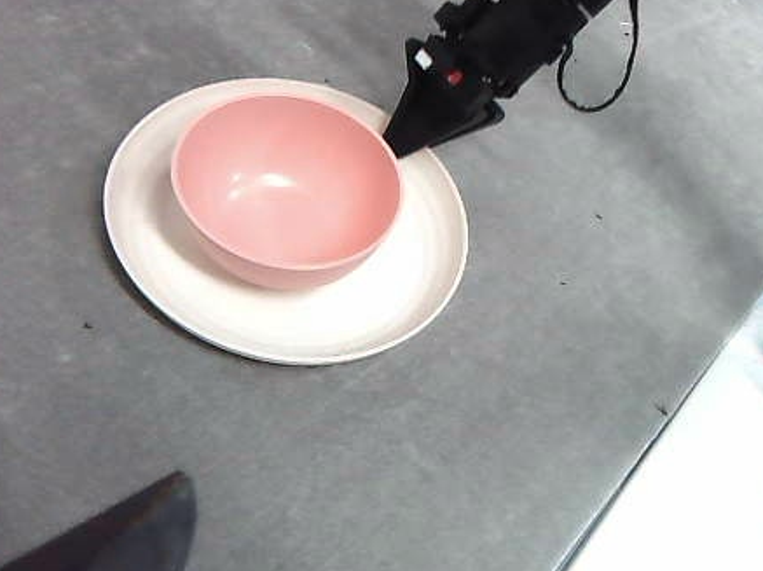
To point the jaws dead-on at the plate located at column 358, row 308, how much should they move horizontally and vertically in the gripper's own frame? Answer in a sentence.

The gripper should go 77 millimeters left and 93 millimeters down.

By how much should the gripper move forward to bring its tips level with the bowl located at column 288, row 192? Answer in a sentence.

I'd say 369 millimeters.

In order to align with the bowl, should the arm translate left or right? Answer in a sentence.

It's left for the bowl.

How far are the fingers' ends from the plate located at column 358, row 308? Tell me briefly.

Looks like 342 millimeters.

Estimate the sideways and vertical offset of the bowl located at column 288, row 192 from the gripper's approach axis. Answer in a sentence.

To center the bowl located at column 288, row 192 on the tool axis, the gripper moves 124 millimeters left and 37 millimeters down.

